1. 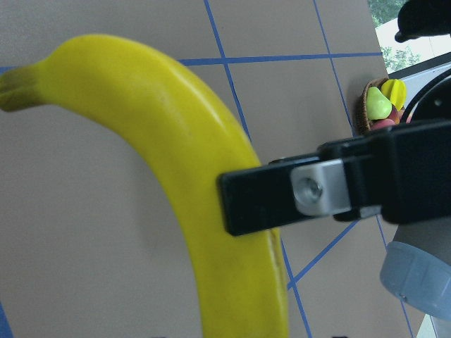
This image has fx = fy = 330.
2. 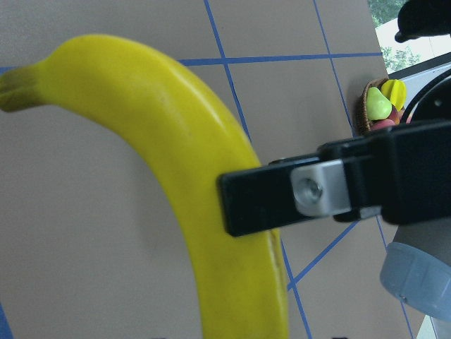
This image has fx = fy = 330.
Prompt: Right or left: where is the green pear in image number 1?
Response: right

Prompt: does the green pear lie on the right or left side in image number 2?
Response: right

